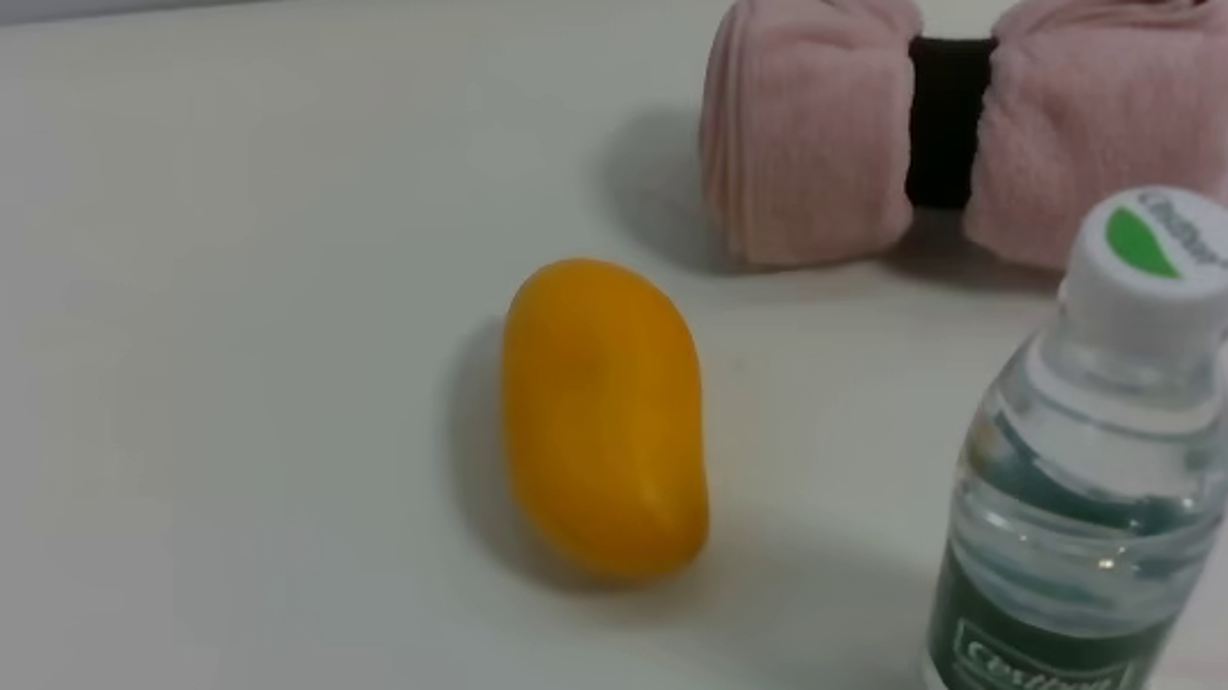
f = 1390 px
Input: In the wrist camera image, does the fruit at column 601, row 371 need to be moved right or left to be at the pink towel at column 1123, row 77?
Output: right
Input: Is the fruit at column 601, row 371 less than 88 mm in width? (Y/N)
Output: Y.
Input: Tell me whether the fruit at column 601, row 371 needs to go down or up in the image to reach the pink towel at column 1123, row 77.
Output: up
